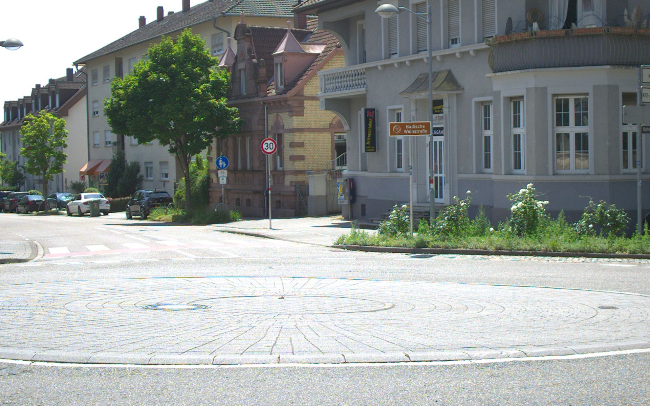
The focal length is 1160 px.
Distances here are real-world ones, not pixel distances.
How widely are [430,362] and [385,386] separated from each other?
33.9 inches

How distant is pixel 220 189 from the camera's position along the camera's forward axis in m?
62.3

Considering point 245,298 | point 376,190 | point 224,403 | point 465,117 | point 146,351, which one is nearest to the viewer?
point 224,403

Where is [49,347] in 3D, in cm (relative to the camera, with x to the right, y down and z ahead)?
(-226, 122, 958)

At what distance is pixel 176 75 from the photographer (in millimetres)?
54234

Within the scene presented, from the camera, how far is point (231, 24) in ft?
244

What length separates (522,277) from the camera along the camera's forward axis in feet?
62.6

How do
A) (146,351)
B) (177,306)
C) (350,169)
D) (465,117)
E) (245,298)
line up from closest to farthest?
(146,351), (177,306), (245,298), (465,117), (350,169)

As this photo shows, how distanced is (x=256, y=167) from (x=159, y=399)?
1952 inches

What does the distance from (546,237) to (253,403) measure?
18.1m

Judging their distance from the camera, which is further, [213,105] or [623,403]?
[213,105]

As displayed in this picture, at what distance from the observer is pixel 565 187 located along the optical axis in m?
31.8

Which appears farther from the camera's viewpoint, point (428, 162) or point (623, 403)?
point (428, 162)

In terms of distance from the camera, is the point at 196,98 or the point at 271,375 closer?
the point at 271,375

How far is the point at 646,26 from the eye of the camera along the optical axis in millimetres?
31727

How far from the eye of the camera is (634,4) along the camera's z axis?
3255cm

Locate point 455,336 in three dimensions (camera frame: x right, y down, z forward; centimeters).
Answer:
(120, 123, 1051)

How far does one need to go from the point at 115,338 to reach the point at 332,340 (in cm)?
196

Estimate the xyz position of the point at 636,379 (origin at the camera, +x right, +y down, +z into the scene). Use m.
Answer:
(2.26, 1.29, 8.36)

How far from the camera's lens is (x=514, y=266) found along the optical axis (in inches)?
850

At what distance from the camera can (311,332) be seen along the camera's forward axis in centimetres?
1068

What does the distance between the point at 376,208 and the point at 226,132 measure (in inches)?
592

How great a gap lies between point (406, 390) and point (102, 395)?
2.02 m
